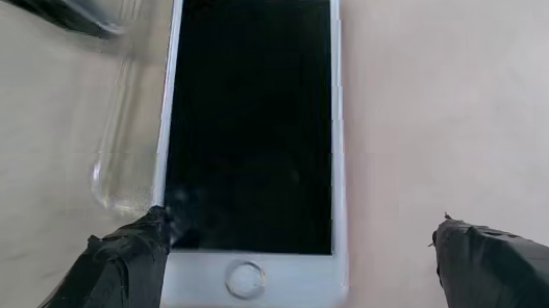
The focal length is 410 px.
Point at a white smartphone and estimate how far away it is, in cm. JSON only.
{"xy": [248, 186], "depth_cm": 12.2}
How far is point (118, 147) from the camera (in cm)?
13.4
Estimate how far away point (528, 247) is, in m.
0.074
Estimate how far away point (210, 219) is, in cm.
11.9
